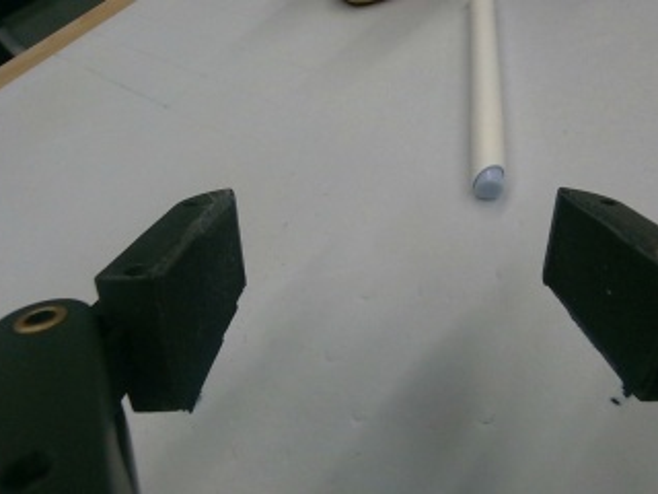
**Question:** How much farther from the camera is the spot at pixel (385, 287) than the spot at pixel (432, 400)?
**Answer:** 26 mm

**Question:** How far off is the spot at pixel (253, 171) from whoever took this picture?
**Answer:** 210 mm

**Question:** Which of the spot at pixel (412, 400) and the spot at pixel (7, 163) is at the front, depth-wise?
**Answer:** The spot at pixel (412, 400)

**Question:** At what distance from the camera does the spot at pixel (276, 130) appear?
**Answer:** 223 mm

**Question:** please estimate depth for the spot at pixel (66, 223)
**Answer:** 225 mm

